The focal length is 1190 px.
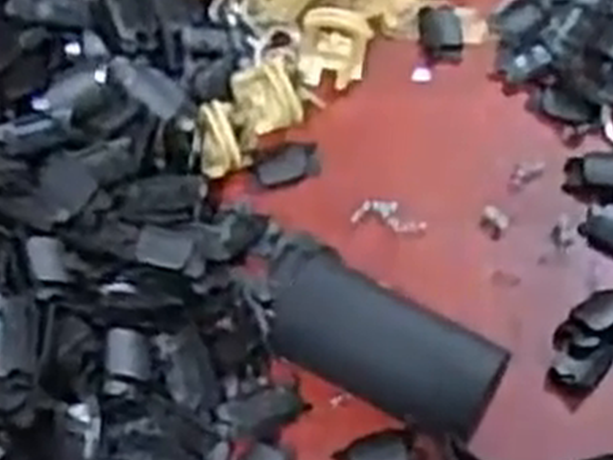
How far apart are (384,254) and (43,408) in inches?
4.42

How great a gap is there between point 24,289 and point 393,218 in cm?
11.4

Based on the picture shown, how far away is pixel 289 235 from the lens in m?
0.367

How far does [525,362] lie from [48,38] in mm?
176

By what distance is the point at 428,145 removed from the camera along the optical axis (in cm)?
38.3

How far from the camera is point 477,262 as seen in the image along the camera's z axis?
362 millimetres

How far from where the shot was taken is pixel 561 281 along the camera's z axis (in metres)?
0.356

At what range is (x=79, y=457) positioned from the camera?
31.6 cm

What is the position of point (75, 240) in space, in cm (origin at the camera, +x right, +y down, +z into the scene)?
(-6.5, 0.3, 33.7)

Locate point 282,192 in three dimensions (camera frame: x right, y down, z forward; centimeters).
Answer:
(-0.7, -1.2, 37.6)

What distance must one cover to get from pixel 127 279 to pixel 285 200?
0.202 ft

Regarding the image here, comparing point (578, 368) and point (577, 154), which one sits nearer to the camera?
point (578, 368)

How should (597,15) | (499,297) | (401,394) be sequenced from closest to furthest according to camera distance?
(401,394), (499,297), (597,15)

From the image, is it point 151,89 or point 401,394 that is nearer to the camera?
point 401,394

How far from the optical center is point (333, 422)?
1.100 feet

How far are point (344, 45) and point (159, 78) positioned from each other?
63 millimetres

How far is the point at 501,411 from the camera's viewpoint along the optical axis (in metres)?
0.338

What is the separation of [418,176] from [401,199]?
1.0 centimetres

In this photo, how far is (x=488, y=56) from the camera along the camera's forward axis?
0.397m

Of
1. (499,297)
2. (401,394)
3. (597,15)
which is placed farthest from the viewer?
(597,15)

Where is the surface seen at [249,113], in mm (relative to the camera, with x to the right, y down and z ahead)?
(-18, -37, 386)

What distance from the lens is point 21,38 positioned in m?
0.374

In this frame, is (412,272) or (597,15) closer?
(412,272)
